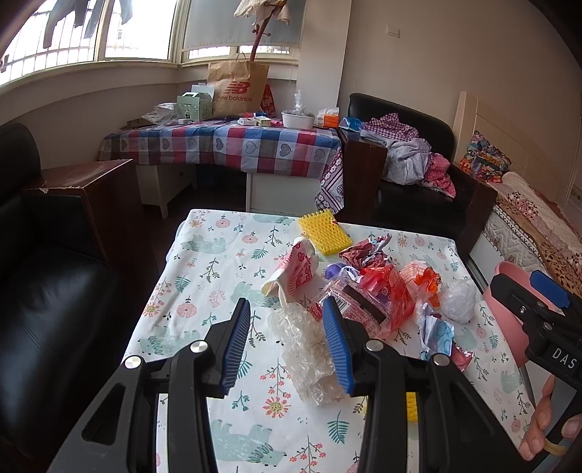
The distance from the camera to the spot at pixel [149, 315] is 204 mm.
The distance between the camera and the spot at pixel [156, 167] comes out to 1024 mm.
The spot at pixel [308, 181] lies at a distance from the spot at pixel [402, 354] of about 907 mm.
The range from the camera to the spot at pixel [272, 137] is 911 mm.
From where the picture was taken, the spot at pixel [308, 181] is about 1033 mm away.
The depth of the spot at pixel [402, 354] is 213 mm.
The spot at pixel [277, 320] is at a depth of 209 mm.
The spot at pixel [440, 278] has a depth from the camera of 251 mm.
